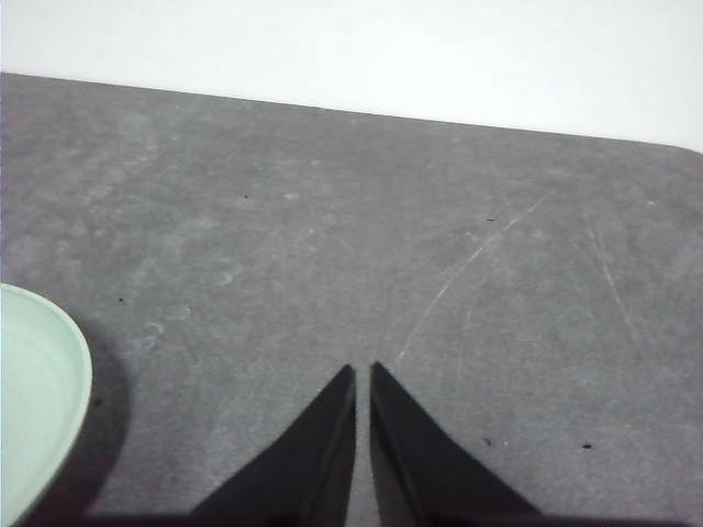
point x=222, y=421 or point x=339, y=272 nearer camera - point x=222, y=421
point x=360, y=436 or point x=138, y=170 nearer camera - point x=360, y=436
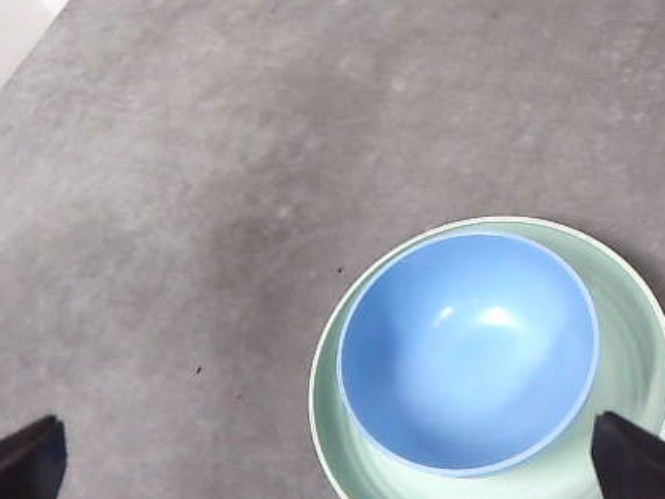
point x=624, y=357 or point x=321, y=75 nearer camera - point x=624, y=357
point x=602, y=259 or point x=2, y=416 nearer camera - point x=602, y=259
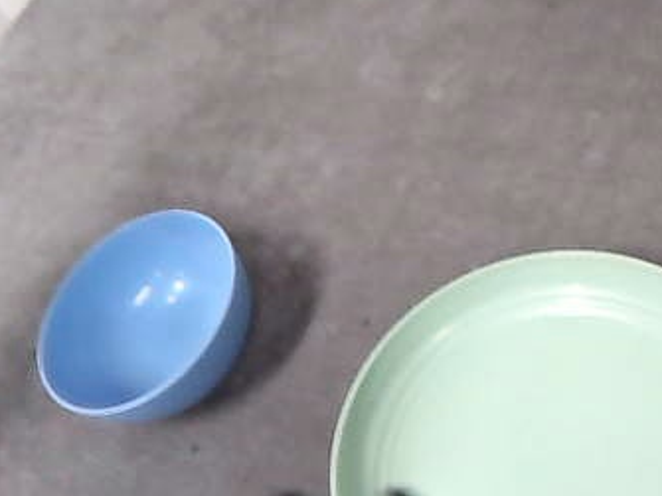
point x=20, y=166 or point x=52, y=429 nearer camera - point x=52, y=429
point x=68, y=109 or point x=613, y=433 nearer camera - point x=613, y=433
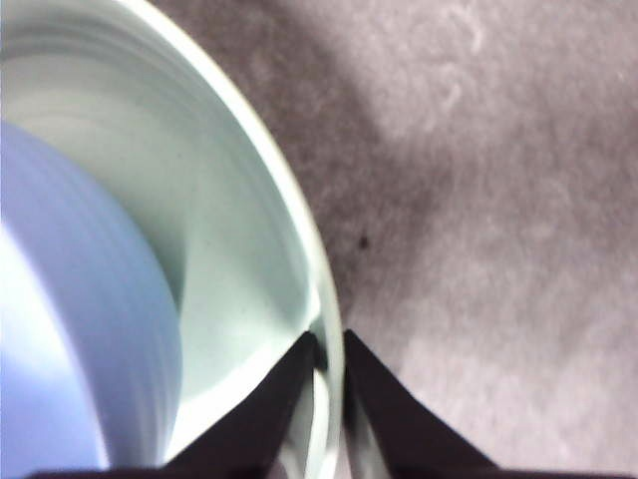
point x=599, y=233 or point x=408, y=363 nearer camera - point x=599, y=233
